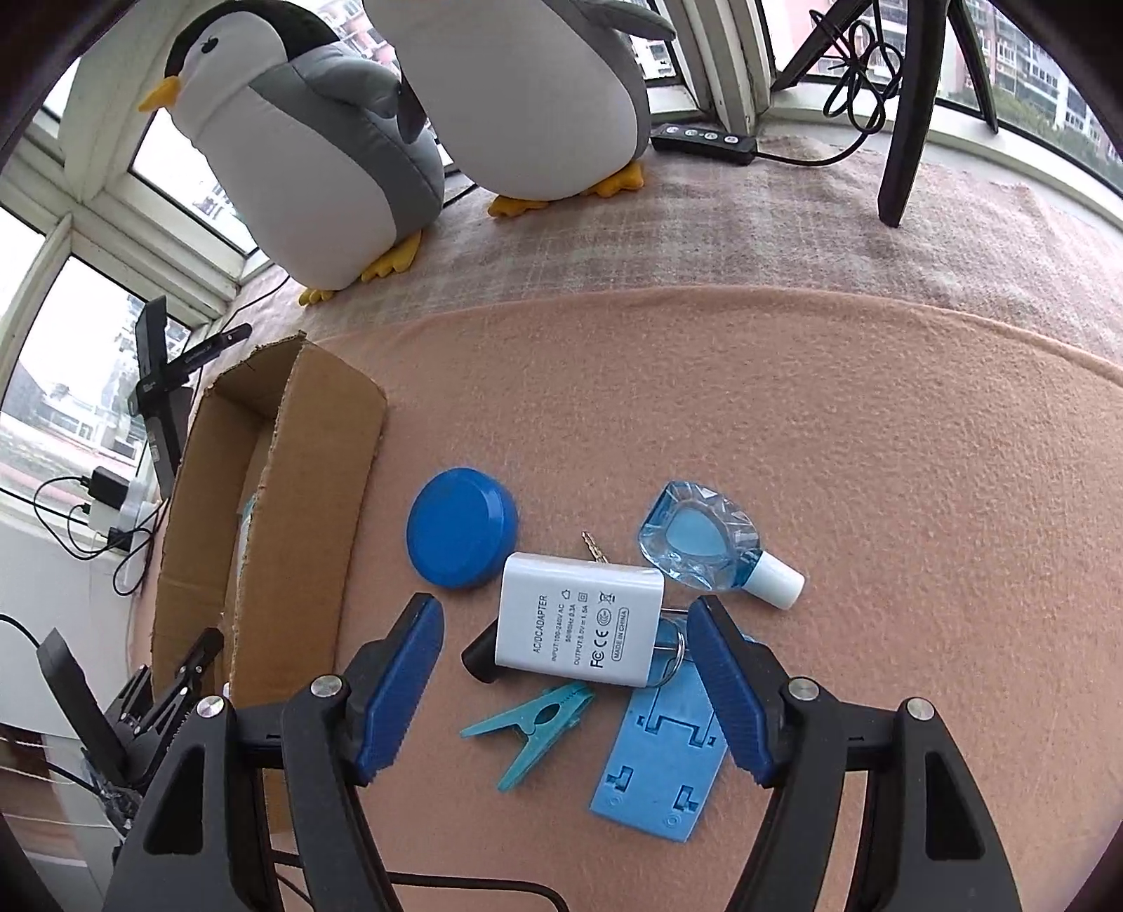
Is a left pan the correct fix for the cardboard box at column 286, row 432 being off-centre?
yes
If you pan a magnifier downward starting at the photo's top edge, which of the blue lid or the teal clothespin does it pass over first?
the blue lid
